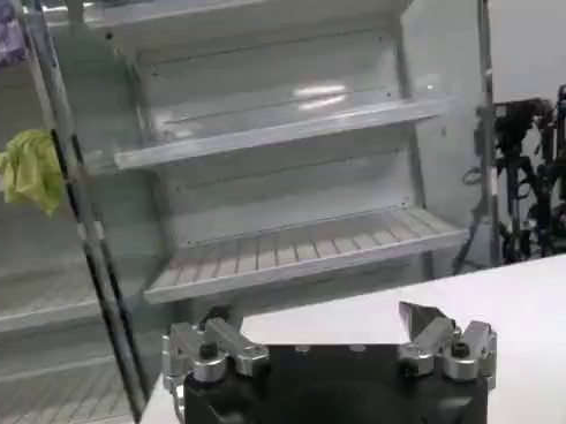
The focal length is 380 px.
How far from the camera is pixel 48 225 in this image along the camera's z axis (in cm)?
129.5

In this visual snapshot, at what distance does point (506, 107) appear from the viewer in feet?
3.640

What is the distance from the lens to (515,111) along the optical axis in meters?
1.084

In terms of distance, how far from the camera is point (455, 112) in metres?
0.982

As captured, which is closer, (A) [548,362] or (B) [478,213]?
(A) [548,362]

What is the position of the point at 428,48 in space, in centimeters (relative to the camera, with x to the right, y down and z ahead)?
(40.5, -45.4, 104.0)

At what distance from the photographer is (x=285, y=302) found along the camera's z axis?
4.544ft

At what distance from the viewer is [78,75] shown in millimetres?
877

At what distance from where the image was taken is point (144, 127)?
1230 millimetres

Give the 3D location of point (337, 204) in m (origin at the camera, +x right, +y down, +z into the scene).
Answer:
(0.195, -0.027, 1.356)

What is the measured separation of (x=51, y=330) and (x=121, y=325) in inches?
23.03

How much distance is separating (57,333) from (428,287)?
1259 mm

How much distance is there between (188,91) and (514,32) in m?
1.277

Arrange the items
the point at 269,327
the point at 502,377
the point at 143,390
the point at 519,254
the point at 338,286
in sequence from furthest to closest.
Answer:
the point at 338,286
the point at 519,254
the point at 143,390
the point at 269,327
the point at 502,377

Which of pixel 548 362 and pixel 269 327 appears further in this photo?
pixel 269 327

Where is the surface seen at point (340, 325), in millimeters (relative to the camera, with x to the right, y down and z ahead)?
(89, 174, 577)

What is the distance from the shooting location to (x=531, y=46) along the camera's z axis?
1.479 meters

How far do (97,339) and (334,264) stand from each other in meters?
0.882

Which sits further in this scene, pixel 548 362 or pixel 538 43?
pixel 538 43

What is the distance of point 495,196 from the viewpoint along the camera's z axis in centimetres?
93.7

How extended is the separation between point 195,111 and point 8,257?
32.07 inches

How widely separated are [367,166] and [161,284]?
772mm

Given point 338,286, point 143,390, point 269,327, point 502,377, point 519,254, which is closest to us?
point 502,377
